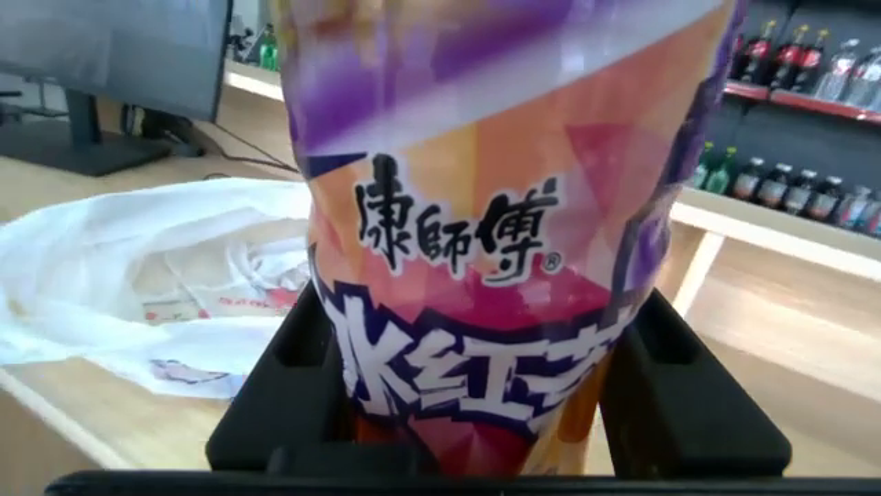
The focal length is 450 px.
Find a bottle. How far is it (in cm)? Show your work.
Location: (833, 81)
Opposite edges: (824, 100), (854, 39)
Apparent size = √((854 − 824)² + (100 − 39)²) = 68 px
True size ≈ 25.9 cm
Distance from the camera = focal length × true size / apparent size = 450 × 25.9 / 68 = 171.4 cm
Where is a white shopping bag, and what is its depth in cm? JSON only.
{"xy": [154, 276], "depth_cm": 46.7}
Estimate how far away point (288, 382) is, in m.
0.076
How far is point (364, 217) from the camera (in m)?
0.061
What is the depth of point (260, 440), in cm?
6.6
